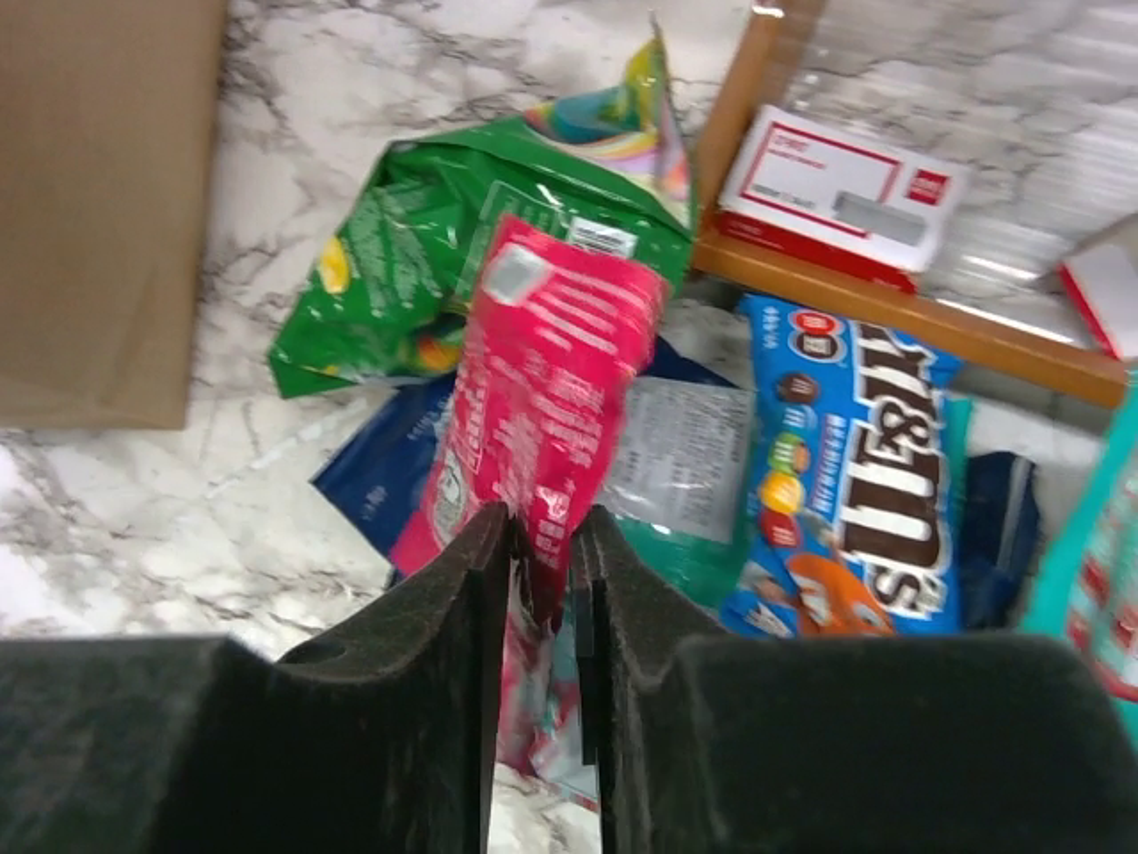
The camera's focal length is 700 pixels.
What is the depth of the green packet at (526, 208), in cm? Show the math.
Real size ≈ 12.4 cm
Edges: (305, 290), (685, 150)
Size in pixels = √((685 - 305)² + (290 - 150)²) = 405 px
Distance from the camera = focal length · real size / size in pixels = 700 · 12.4 / 405 = 21.4 cm
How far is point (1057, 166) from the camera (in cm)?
22.4
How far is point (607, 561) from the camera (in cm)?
10.9
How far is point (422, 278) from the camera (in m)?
0.197
